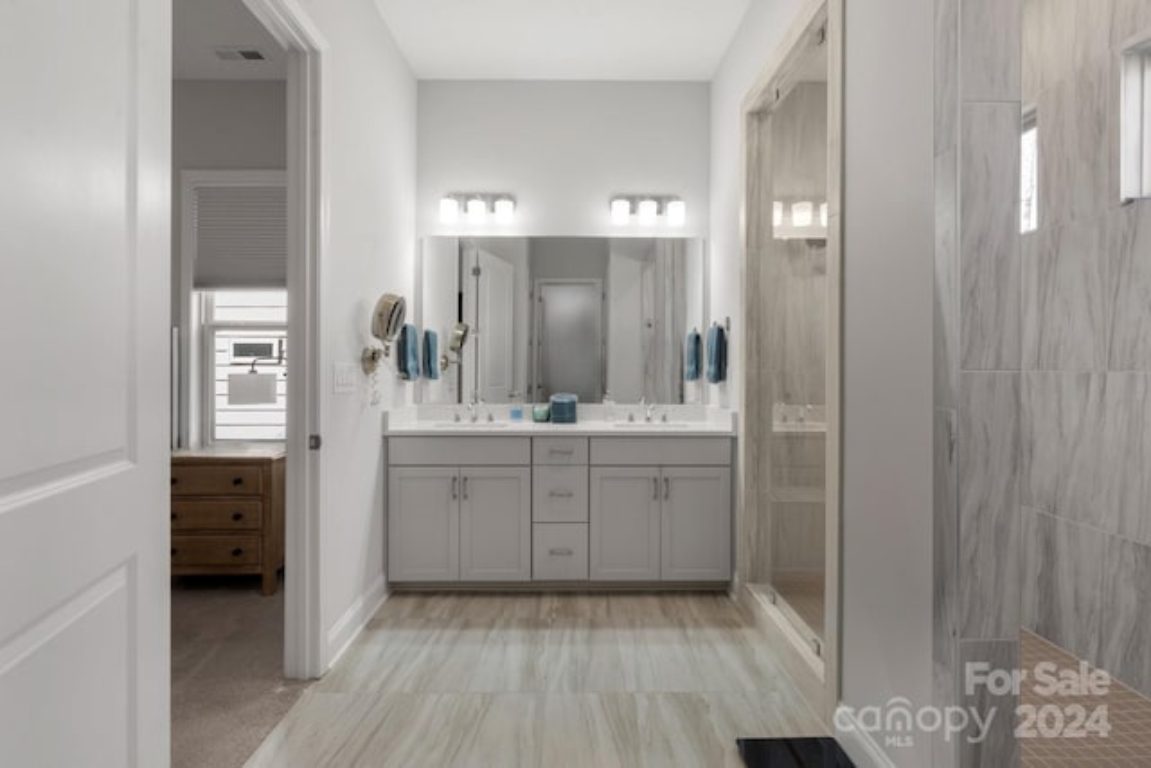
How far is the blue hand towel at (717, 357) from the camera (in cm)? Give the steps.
Endpoints: (718, 323), (716, 383)
Actual span: about 31.5 cm
Span in the image = sqrt((718 - 716)^2 + (383 - 323)^2) = 60 px
Focal length: about 710 px
Depth = focal length * actual span / span in the image = 710 * 31.5 / 60 = 372.8 cm
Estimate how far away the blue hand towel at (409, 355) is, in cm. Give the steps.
Endpoints: (407, 323), (407, 380)
Actual span: about 30.4 cm
Span in the image = 380 - 323 = 57 px
Depth = focal length * actual span / span in the image = 710 * 30.4 / 57 = 378.7 cm
